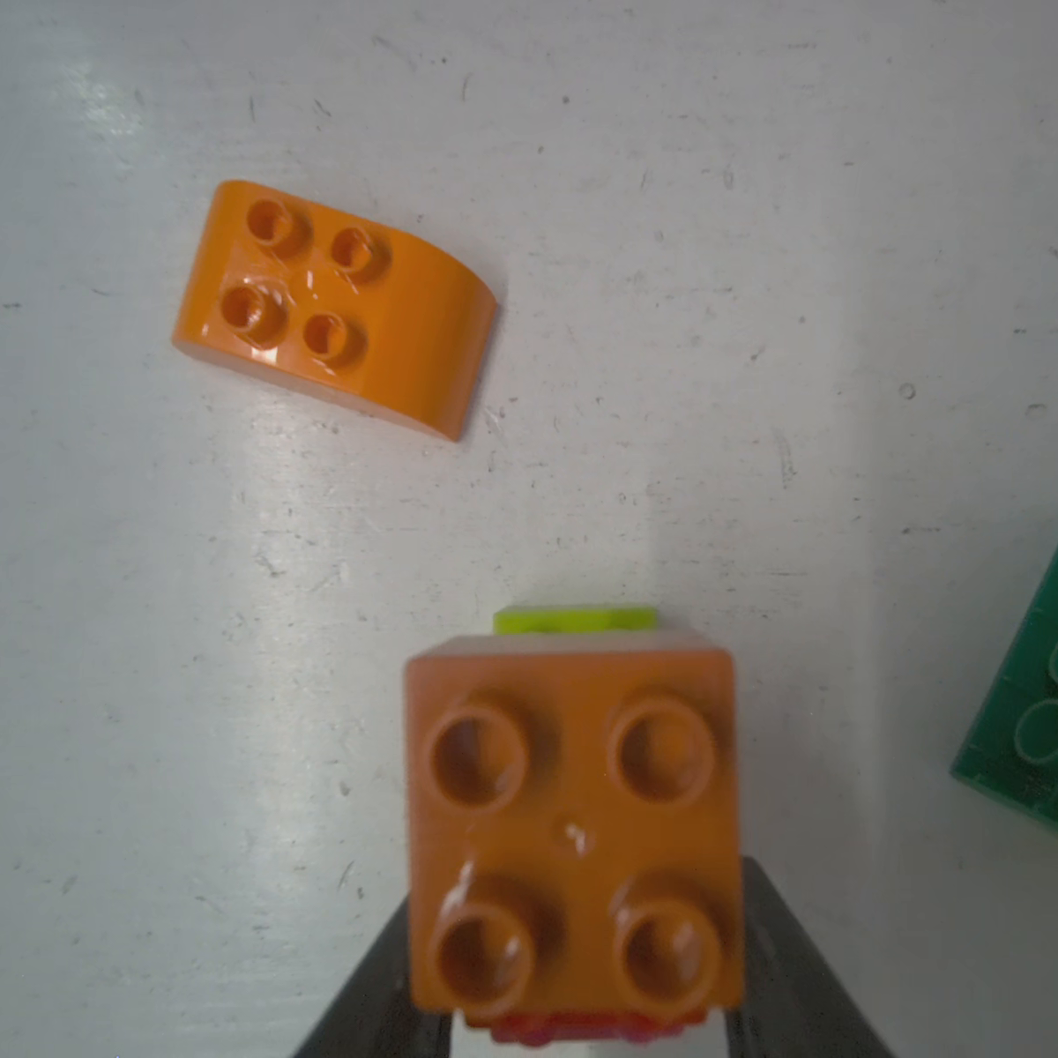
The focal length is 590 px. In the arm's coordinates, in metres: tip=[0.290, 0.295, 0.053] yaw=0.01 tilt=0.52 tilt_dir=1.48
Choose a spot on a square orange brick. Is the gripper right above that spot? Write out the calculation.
Square orange brick: at (569, 804)
Spot straight below the gripper: (554, 807)
Gap right in the picture ~ -0.004 m
Gap up in the picture ~ 0.024 m
Picture right, in the arm's axes = (cos(yaw), sin(yaw)) = (cos(0.01), sin(0.01)) = (1.000, 0.010)
Picture up, in the arm's axes = (-sin(yaw), cos(yaw)) = (-0.010, 1.000)
Move = gap right * picture right + gap up * picture up = -0.004 * (1.000, 0.010) + 0.024 * (-0.010, 1.000) = (-0.004, 0.024) m
Target = tip + move = (0.290, 0.295) + (-0.004, 0.024) = (0.286, 0.319) m
Distance to move = sqrt((-0.004)**2 + 0.024**2) = 0.024 m
Lined up (within 0.02 m)? 0.024 >= 0.02, so no
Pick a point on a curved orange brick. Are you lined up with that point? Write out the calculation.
Curved orange brick: at (335, 306)
Spot straight below the gripper: (554, 807)
Gap right in the picture ~ -0.045 m
Gap up in the picture ~ 0.097 m
Picture right, in the arm's axes = (cos(yaw), sin(yaw)) = (cos(0.01), sin(0.01)) = (1.000, 0.010)
Picture up, in the arm's axes = (-sin(yaw), cos(yaw)) = (-0.010, 1.000)
Move = gap right * picture right + gap up * picture up = -0.045 * (1.000, 0.010) + 0.097 * (-0.010, 1.000) = (-0.046, 0.097) m
Target = tip + move = (0.290, 0.295) + (-0.046, 0.097) = (0.244, 0.392) m
Distance to move = sqrt((-0.046)**2 + 0.097**2) = 0.107 m
Lined up (within 0.02 m)? 0.107 >= 0.02, so no
